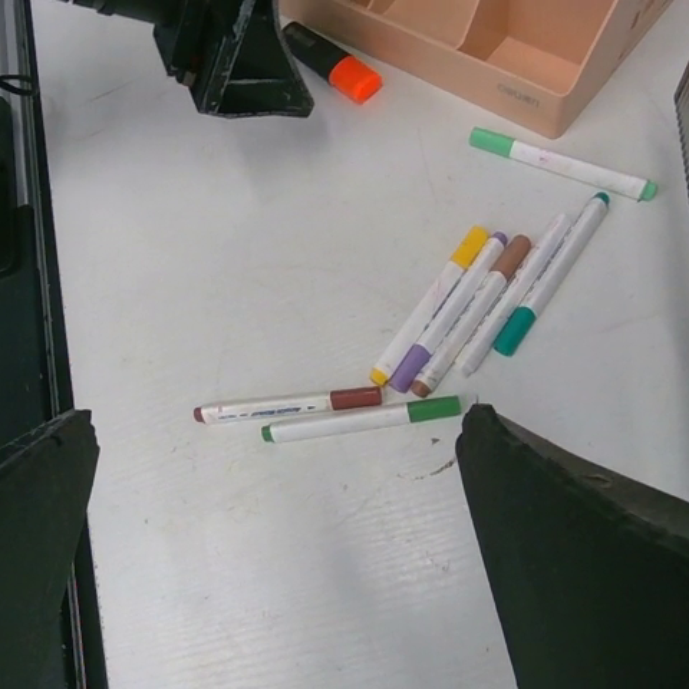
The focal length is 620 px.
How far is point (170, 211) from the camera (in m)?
0.487
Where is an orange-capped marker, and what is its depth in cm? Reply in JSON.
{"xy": [355, 79], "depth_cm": 46.4}
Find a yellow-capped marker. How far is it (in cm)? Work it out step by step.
Pixel: (465, 254)
Endpoints: (373, 382), (484, 228)
Size in the image = √((484 - 373)² + (382 - 228)²) = 190 px
True size ≈ 12.4 cm
Distance = focal length · true size / size in the image = 620 · 12.4 / 190 = 40.5 cm
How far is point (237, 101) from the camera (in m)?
0.384
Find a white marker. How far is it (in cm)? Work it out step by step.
Pixel: (609, 180)
Endpoints: (471, 136), (654, 193)
Size in the image = √((654 - 471)² + (193 - 136)²) = 192 px
True size ≈ 12.1 cm
Distance = focal length · true size / size in the image = 620 · 12.1 / 192 = 39.1 cm
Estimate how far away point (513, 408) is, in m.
0.365
